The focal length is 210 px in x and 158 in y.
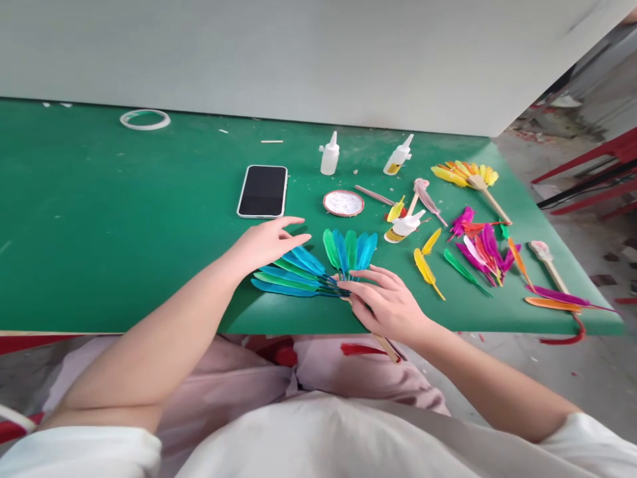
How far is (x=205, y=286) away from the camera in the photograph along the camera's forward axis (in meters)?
0.211

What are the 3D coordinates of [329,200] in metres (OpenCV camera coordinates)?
(0.021, -0.092, 0.380)

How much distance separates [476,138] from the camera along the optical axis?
54.0 cm

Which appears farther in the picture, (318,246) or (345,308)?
(318,246)

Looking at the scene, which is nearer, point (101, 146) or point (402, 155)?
point (402, 155)

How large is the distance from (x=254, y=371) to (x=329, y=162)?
48.8cm

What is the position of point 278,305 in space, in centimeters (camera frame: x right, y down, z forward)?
(-5.3, 11.6, 27.7)

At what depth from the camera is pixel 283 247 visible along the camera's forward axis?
0.871 feet

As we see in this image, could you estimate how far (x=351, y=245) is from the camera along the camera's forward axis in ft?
1.045

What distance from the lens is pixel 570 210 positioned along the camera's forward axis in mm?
1334

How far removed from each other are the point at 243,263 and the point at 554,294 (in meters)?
0.464

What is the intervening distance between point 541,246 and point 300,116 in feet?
2.063

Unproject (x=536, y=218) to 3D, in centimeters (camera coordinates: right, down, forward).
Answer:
(42.7, -5.4, 39.5)

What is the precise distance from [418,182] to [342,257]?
0.901ft

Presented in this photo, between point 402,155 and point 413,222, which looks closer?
point 413,222

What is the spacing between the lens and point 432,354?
0.755ft

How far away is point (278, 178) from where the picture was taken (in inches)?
15.44

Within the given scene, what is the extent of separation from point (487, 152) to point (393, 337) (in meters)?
0.614

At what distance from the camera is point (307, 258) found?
0.994 feet

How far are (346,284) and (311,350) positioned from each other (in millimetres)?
183

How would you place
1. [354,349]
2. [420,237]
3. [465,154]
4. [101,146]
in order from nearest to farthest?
[354,349], [420,237], [101,146], [465,154]

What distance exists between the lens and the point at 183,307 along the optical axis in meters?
0.202

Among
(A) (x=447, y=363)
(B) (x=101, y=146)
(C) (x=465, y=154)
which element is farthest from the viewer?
(C) (x=465, y=154)
